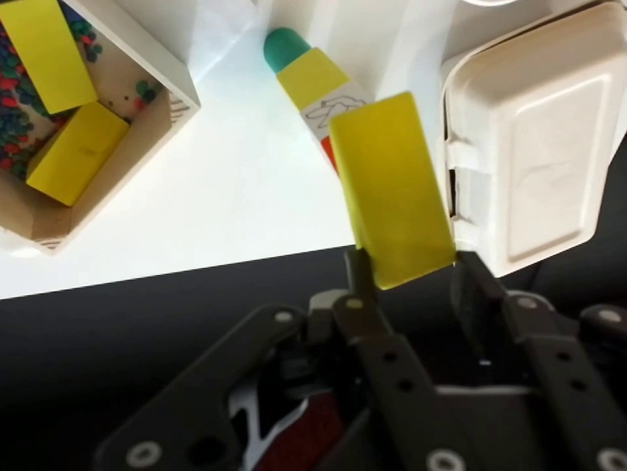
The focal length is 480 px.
Depth of the spot at (228, 220) minus depth of the spot at (603, 321)? Round it. -> By about 29 centimetres.
Distance from camera: which is greater, the spot at (429, 29) or the yellow block at (394, 186)? -> The spot at (429, 29).
depth from camera for the spot at (524, 229)
Round it. -> Somewhere near 42 centimetres.
